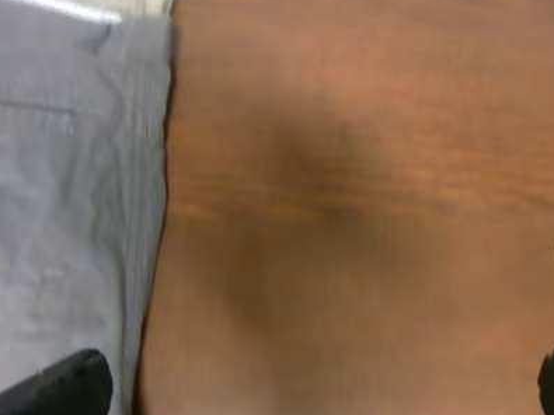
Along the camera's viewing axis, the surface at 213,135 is 14.9 inches out.
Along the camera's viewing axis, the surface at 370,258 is 13.1 inches out.
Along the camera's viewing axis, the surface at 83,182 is 12.9 inches out.
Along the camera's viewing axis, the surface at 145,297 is 12.7 inches out.
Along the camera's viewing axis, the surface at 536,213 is 13.4 inches out.
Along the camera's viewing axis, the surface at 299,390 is 11.8 inches out.
